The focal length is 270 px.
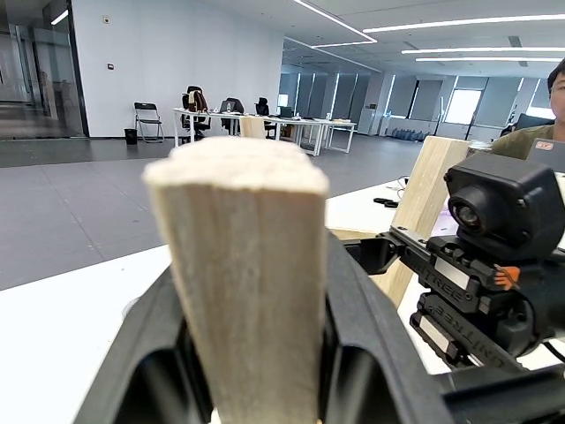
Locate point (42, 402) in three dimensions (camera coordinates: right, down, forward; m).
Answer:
(-0.198, 0.149, 0.217)

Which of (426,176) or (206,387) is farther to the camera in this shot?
(426,176)

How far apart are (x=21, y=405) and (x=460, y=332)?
1.085 feet

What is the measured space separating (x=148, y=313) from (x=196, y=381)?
0.75 inches

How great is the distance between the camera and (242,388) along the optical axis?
0.212 feet

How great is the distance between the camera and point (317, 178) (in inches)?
1.99

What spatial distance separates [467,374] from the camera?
2.80 inches

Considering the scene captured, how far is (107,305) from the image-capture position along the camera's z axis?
328mm

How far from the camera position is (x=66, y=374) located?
0.242m

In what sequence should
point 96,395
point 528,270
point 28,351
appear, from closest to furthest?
point 96,395 < point 528,270 < point 28,351

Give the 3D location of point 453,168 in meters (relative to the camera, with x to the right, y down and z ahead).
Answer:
(0.099, -0.032, 0.155)

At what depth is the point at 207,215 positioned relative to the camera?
4.6cm

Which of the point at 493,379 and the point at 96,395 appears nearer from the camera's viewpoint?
the point at 96,395

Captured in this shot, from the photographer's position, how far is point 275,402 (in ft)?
0.219

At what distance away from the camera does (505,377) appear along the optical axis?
2.74 inches

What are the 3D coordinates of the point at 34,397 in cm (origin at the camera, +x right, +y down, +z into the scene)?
(-20.8, 14.6, 22.0)

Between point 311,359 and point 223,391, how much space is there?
2.3 centimetres

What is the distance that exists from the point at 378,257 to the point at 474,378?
117 millimetres

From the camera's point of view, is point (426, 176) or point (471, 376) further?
point (426, 176)

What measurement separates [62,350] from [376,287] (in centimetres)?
33.3

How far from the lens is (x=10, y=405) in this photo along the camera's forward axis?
0.687 feet

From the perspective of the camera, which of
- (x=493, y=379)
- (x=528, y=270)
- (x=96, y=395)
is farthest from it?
(x=528, y=270)

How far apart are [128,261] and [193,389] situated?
0.418 metres
